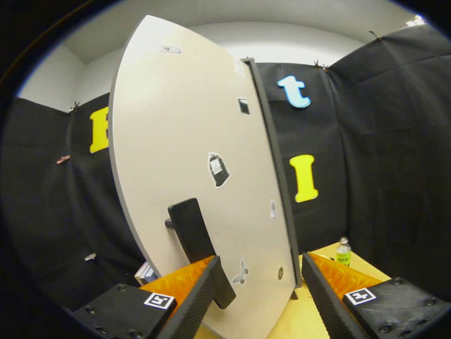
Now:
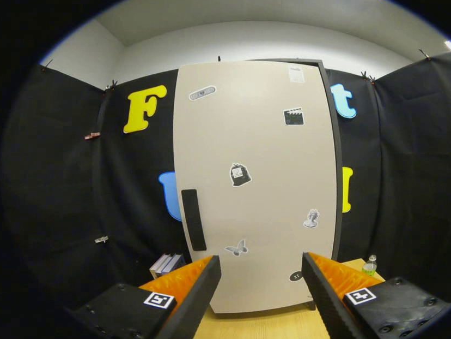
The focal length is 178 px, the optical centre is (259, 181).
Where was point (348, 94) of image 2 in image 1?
[301, 84]
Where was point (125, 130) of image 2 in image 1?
[91, 150]
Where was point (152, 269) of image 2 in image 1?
[137, 275]
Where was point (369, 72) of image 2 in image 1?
[322, 61]
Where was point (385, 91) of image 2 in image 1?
[339, 76]
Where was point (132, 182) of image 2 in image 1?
[106, 198]
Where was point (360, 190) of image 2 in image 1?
[325, 175]
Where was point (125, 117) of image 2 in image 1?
[89, 137]
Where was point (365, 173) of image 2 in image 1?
[328, 158]
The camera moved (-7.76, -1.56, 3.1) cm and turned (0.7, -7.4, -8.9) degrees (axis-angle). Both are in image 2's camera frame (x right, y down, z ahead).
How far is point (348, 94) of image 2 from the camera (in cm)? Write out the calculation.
Match in image 1: (301, 84)
Lens distortion: too large to triangulate
Estimated depth ≈ 91.7 cm
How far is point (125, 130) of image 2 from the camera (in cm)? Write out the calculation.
Match in image 1: (91, 150)
Lens distortion: too large to triangulate
Estimated depth ≈ 79.3 cm
